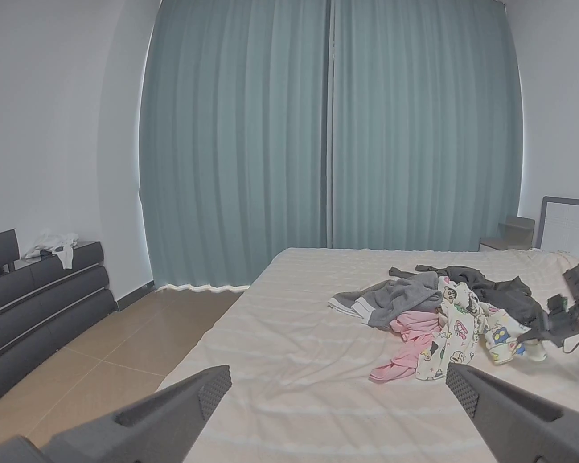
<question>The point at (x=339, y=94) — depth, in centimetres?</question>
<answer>The camera is 153.4 cm from the point at (x=339, y=94).</answer>
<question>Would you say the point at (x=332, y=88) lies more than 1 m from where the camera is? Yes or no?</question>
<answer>Yes</answer>
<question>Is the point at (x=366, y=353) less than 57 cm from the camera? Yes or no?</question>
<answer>Yes</answer>
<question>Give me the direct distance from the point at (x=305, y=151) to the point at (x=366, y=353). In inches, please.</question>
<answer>It's about 57.7 in.</answer>
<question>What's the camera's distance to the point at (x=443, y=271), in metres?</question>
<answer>Maybe 0.875 m.</answer>
